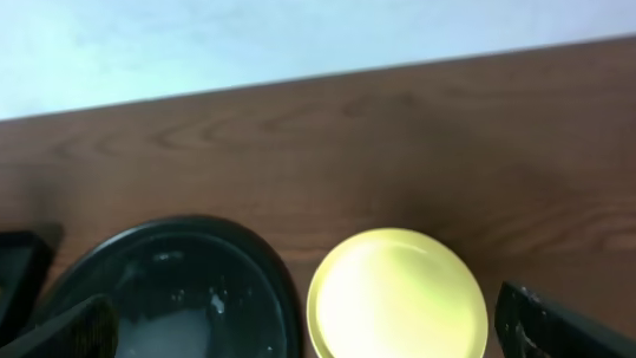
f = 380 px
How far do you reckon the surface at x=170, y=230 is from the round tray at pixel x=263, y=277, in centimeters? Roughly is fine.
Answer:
approx 16 centimeters
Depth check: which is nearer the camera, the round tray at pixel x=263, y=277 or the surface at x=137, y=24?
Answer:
The round tray at pixel x=263, y=277 is closer to the camera.
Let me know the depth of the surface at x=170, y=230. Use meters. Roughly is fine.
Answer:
Roughly 0.53 meters.
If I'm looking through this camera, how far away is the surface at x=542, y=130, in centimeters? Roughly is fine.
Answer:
54 centimeters or so.
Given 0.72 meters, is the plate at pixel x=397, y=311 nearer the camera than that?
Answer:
Yes.
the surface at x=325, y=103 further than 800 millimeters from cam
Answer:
No.
